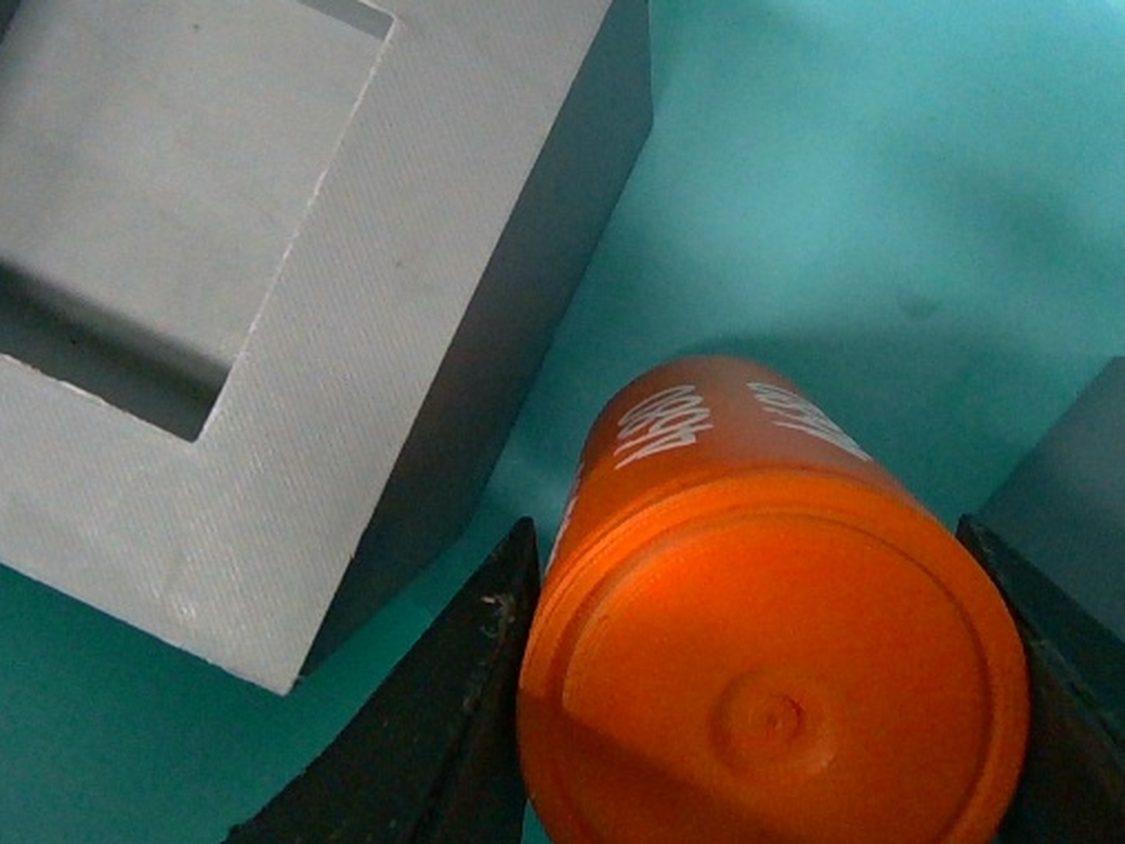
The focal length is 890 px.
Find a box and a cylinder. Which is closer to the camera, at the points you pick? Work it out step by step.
Box: pixel (300, 91), depth ≈ 10.2 cm
Cylinder: pixel (776, 667), depth ≈ 7.4 cm
Compare the depths: 7.4 < 10.2
Closer to the camera: cylinder
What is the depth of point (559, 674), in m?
0.075
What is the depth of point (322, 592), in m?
0.090
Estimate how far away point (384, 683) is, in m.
0.072
